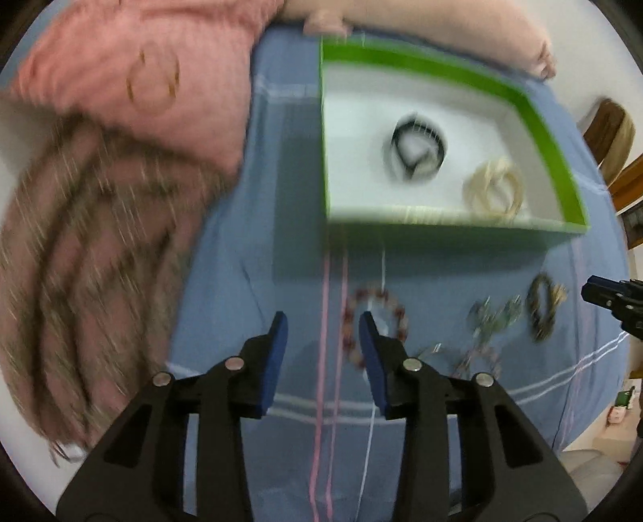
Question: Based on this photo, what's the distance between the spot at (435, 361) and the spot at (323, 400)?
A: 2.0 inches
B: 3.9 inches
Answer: B

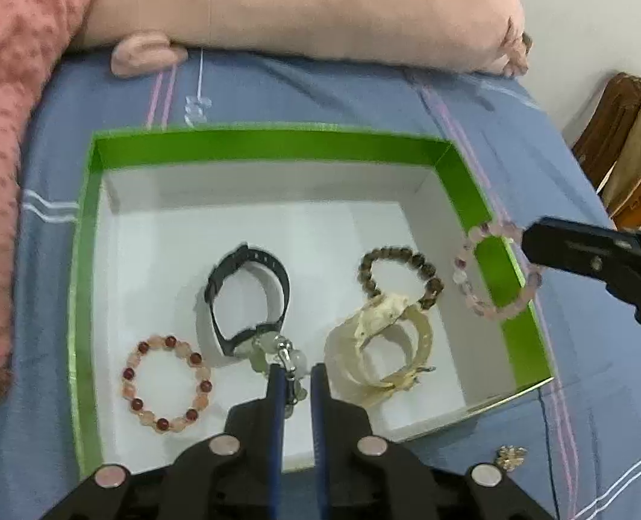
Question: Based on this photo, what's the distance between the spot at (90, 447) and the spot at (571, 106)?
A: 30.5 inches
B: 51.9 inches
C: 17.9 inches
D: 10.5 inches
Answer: B

